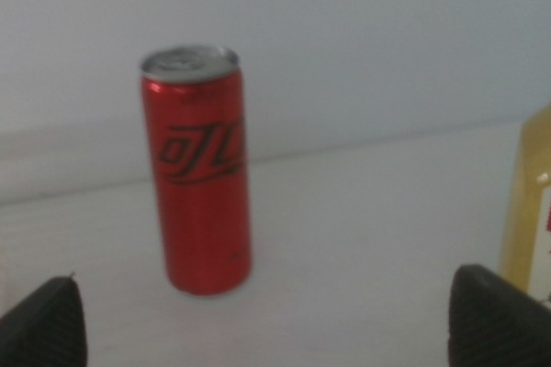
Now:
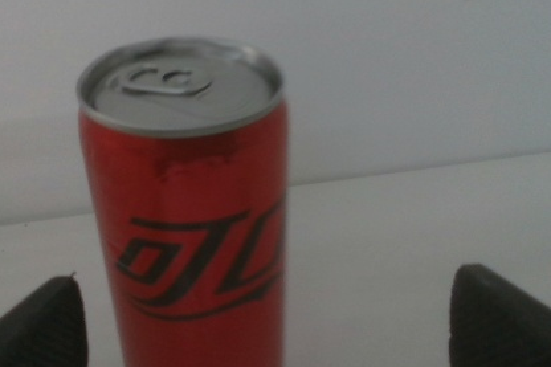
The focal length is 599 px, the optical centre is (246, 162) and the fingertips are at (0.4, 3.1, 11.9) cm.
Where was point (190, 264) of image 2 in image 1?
[195, 150]
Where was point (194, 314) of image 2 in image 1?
[199, 179]
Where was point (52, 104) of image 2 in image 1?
[117, 108]
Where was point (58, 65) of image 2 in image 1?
[120, 84]
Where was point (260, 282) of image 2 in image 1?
[231, 165]
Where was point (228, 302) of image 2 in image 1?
[215, 172]
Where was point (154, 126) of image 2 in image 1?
[178, 78]
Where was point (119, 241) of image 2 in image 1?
[160, 145]
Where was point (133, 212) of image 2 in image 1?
[167, 123]
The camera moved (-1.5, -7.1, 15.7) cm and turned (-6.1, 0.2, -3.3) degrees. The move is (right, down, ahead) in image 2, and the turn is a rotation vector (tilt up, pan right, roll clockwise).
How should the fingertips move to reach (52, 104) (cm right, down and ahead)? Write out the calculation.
Match in image 1: (117, 108)
Lens distortion: small
With the camera's turn undone = (117, 108) rotated by (6.1, -0.2, 3.3) degrees = (118, 35)
Shift in y = 35 − 104 = -69 px
Pixels from centre = 35 − 162 = -127 px
Depth = (focal length × move down − pixels from centre × move ahead) / shift = (599 × (-7.1) − (-127) × 15.7) / (-69) = (-4252.9 − (-1993.9)) / (-69) = -2259 / (-69) = 32.7 cm
Right of the camera = (x − centre x) × depth / focal length = (52 − 246) × 32.7 / 599 = -10.6 cm
Down from the camera = (y − centre y) × depth / focal length = (104 − 162) × 32.7 / 599 = -3.2 cm
From the fingertips = (right, down, depth) − fingertips = (-10.6, -3.2, 32.7) − (0.4, 3.1, 11.9) = (-11.0, -6.3, 20.8) cm
Would the fingertips close on that exact spot? no
